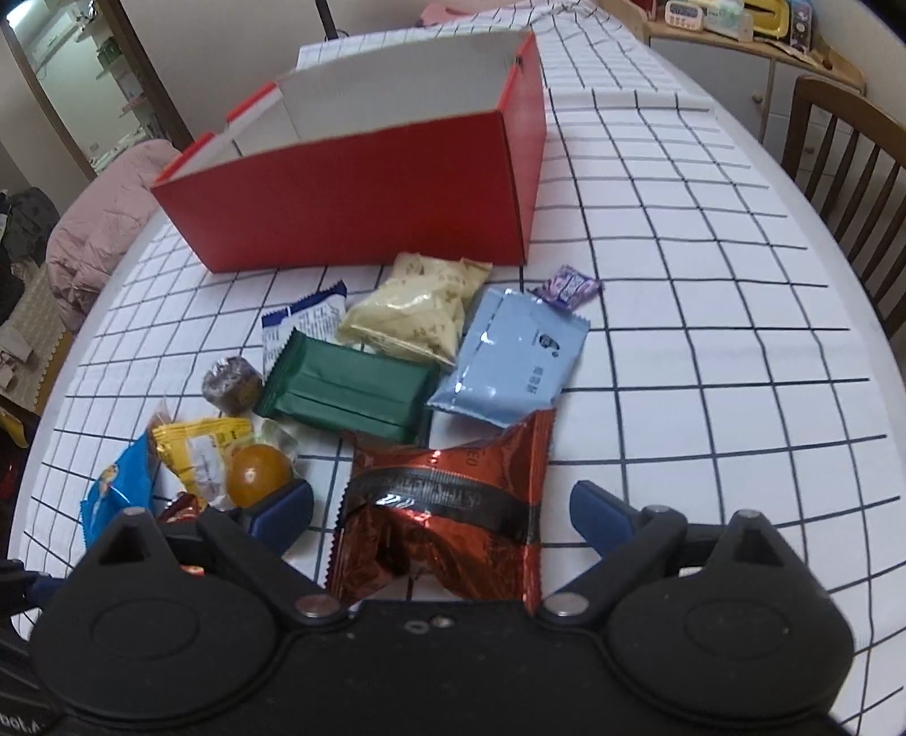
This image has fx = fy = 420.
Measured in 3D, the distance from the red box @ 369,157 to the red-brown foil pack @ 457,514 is 0.183 m.
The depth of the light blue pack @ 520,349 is 0.206 m.
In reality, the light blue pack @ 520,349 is 0.055 m wide.
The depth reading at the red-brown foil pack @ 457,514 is 0.131 m.
